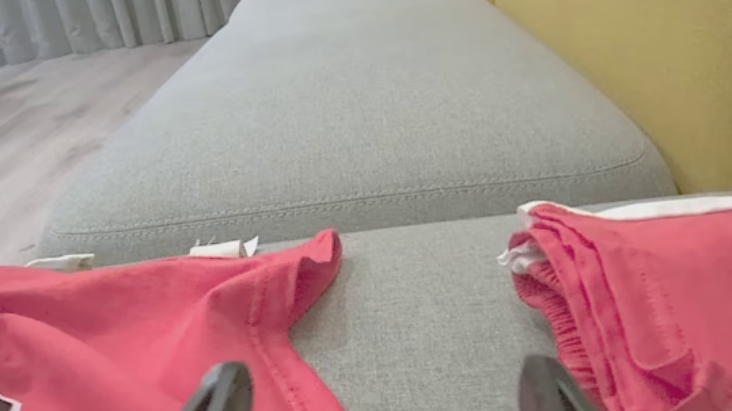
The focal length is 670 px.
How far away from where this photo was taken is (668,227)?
0.833 ft

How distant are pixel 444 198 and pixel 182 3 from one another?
3.271 m

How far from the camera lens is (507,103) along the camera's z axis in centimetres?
63.8

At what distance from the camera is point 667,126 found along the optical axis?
625mm

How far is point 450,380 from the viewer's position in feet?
0.788

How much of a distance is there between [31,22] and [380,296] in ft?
12.252

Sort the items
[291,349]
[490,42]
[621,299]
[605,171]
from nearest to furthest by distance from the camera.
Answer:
1. [621,299]
2. [291,349]
3. [605,171]
4. [490,42]

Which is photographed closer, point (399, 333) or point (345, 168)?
point (399, 333)

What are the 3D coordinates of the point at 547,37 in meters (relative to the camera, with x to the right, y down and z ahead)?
(0.269, -0.244, 1.045)

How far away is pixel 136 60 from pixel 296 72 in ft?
8.767

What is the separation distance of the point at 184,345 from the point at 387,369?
77mm

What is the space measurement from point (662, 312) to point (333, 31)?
0.849 m

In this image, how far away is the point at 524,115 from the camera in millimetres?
613

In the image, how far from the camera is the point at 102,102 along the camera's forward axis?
2.526 m

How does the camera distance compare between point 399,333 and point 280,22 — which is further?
point 280,22

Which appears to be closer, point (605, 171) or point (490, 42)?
point (605, 171)

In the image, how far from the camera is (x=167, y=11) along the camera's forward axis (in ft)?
11.597

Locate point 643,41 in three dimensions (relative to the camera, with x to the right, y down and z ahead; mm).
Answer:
(267, -156, 677)

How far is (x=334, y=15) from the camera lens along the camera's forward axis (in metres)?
1.131

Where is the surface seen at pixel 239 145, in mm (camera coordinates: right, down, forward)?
(-112, -51, 618)

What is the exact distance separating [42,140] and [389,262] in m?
2.068

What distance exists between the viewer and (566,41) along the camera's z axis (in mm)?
937

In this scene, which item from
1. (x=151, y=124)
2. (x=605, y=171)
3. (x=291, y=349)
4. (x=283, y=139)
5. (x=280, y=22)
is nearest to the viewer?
(x=291, y=349)
